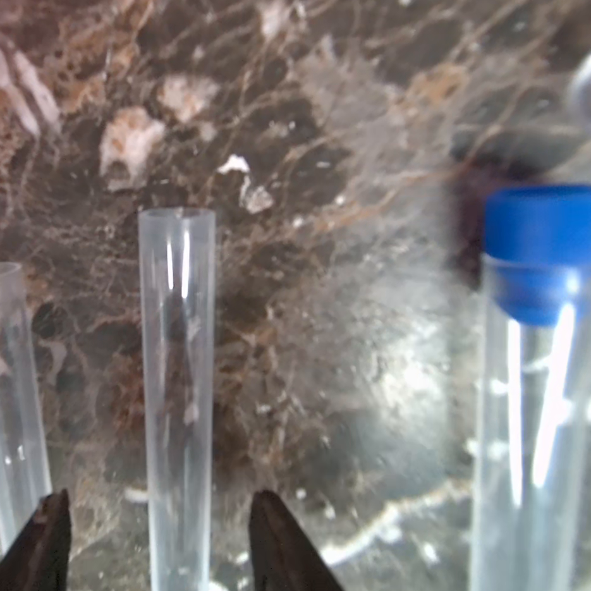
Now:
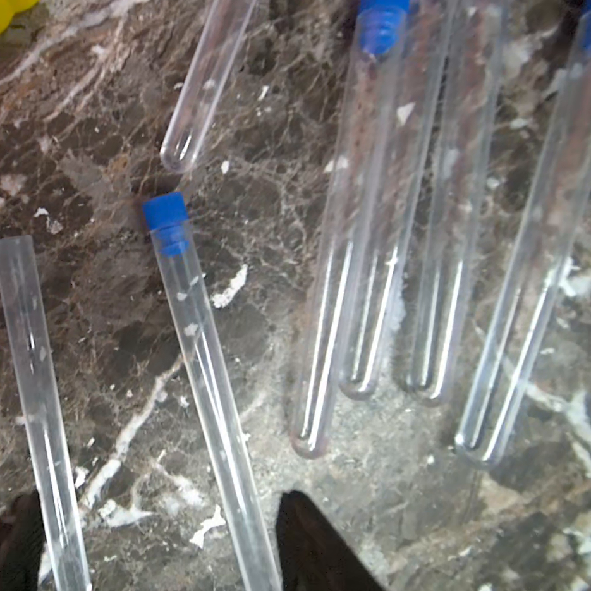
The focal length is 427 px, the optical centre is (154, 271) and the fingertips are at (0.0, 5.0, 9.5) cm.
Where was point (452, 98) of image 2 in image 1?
out of view
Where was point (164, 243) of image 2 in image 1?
[515, 298]
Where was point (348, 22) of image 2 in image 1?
out of view
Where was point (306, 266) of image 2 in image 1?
out of view
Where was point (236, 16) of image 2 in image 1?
out of view
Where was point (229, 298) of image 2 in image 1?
out of view
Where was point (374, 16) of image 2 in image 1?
out of view
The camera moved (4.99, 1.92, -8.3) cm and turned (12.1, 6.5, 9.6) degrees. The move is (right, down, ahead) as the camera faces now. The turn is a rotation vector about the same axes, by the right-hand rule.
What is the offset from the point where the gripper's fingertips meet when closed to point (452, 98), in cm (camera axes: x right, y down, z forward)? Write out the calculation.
Same point in image 1: out of view, so can't triangulate
Estimated depth ≈ 15.3 cm
Right of the camera ≈ 10.7 cm
Down from the camera ≈ -5.8 cm
Offset = (right, down, depth) − fingertips = (10.7, -5.8, 15.3) − (0.0, 5.0, 9.5) = (10.7, -10.8, 5.8) cm
Between the fingers? no
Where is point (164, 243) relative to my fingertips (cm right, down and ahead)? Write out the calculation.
Same point in image 1: (515, 298)
Lens distortion: small
With the camera's turn undone = (515, 298) rotated by (-12.1, -6.5, -9.6) degrees = (452, 331)
Parallax in x = 452 − 164 = 288 px
Pixels from centre = 452 − 154 = 298 px
Depth = (focal length × move right − pixels from centre × move ahead) / parallax = (427 × 4.99 − 298 × (-8.3)) / 288 = (2130.73 − (-2473.4)) / 288 = 4604.13 / 288 = 16.0 cm
Right of the camera = (x − centre x) × depth / focal length = (164 − 154) × 16.0 / 427 = 0.4 cm
Down from the camera = (y − centre y) × depth / focal length = (243 − 271) × 16.0 / 427 = -1.0 cm
Offset = (right, down, depth) − fingertips = (0.4, -1.0, 16.0) − (0.0, 5.0, 9.5) = (0.4, -6.0, 6.5) cm
Between the fingers? no
